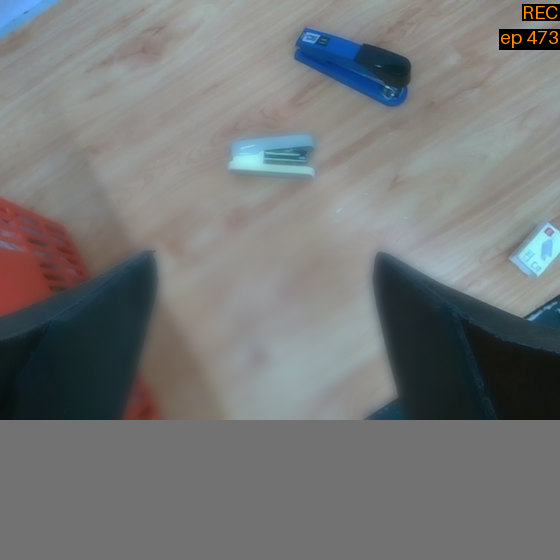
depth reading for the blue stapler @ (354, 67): 45.6 centimeters
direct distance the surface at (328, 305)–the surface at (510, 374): 38.7 centimeters
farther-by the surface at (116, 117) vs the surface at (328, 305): 6.8 centimeters
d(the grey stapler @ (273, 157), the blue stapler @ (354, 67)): 14.5 centimeters
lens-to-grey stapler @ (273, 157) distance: 45.8 centimeters
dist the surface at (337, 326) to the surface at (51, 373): 39.7 centimeters
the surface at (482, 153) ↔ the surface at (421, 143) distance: 7.1 centimeters
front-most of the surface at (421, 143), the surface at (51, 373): the surface at (51, 373)
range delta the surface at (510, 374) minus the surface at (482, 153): -39.3 centimeters
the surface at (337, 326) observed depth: 44.0 centimeters
